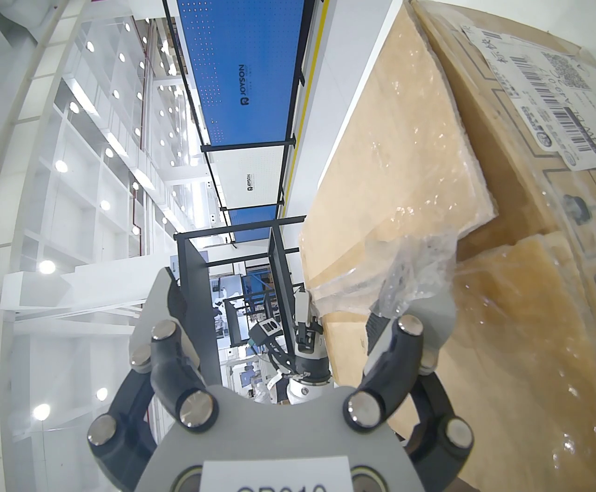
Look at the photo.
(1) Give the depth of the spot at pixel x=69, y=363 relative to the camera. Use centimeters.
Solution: Roughly 295.9 cm from the viewpoint.
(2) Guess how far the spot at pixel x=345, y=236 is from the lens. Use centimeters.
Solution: Roughly 20.7 cm from the viewpoint.
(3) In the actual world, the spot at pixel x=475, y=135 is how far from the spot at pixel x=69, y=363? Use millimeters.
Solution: That's roughly 4615 mm.
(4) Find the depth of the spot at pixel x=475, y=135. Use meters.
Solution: The depth is 0.084 m.
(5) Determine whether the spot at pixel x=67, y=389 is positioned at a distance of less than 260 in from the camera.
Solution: yes
